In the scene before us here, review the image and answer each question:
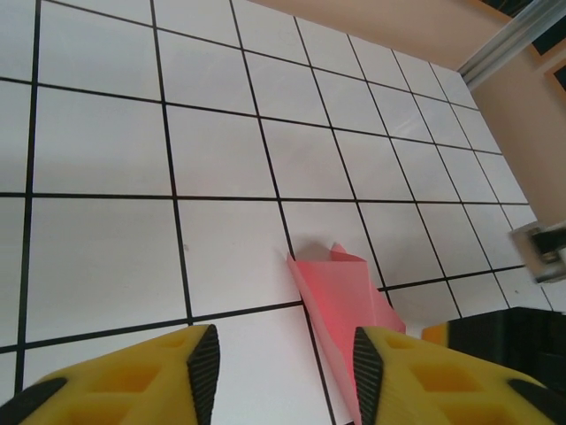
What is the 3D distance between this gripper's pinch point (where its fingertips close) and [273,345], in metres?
0.19

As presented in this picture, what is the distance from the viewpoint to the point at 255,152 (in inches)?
13.86

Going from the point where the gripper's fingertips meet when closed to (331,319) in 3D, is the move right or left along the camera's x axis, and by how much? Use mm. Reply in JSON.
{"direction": "right", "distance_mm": 40}

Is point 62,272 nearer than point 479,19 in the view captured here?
Yes

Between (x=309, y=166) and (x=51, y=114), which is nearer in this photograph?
(x=51, y=114)

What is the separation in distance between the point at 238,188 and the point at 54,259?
155mm

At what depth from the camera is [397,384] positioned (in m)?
0.07

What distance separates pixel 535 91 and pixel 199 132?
650 mm

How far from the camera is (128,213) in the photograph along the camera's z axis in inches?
10.45

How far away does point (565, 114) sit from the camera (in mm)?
604

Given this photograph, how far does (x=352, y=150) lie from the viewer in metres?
0.43

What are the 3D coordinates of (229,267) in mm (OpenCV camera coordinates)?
(-42, 43, 285)

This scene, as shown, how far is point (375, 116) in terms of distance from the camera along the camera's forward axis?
1.585 ft

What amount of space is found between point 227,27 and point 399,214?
1.000 feet

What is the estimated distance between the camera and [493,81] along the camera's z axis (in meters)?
0.71

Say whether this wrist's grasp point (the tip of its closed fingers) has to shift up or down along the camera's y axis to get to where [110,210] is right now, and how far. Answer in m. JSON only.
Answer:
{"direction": "up", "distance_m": 0.037}

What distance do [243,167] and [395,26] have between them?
0.43 m

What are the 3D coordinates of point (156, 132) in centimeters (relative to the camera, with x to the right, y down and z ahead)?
(-11.1, -7.3, 30.8)

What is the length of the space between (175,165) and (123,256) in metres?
0.09

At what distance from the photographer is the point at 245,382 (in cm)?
25.2

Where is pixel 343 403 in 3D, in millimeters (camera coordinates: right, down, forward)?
(50, 152, 280)

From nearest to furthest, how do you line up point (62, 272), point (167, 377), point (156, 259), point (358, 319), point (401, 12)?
1. point (167, 377)
2. point (62, 272)
3. point (156, 259)
4. point (358, 319)
5. point (401, 12)

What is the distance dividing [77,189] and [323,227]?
21.7cm

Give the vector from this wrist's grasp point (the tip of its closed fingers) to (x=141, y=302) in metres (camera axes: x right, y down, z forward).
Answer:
(-0.099, 0.027, 0.149)

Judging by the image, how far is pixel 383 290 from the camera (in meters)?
0.35

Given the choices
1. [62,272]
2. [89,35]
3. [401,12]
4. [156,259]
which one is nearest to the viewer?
[62,272]
